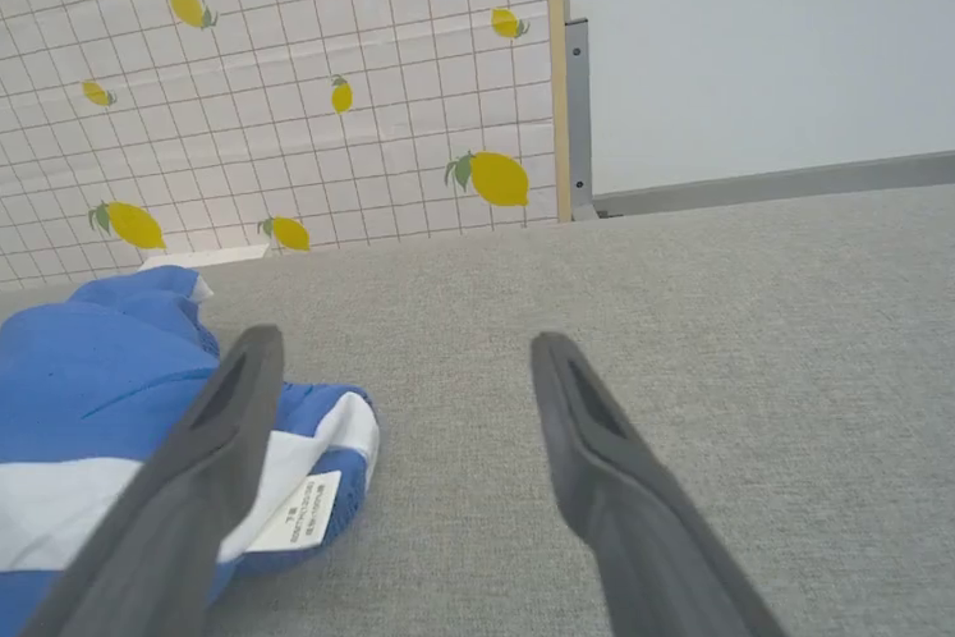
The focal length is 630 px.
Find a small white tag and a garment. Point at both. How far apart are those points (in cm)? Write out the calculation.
Small white tag: pixel (295, 528), depth ≈ 18.9 cm
Garment: pixel (22, 435), depth ≈ 20.1 cm
Gap across the image ≈ 9.3 cm
Depth gap = 20.1 - 18.9 = 1.2 cm
Straight-line distance = √(gap across the image² + depth gap²) = √(9.3² + 1.2²) = 9.4 cm
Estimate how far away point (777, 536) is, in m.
0.201
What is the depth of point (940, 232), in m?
0.339
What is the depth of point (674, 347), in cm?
28.6
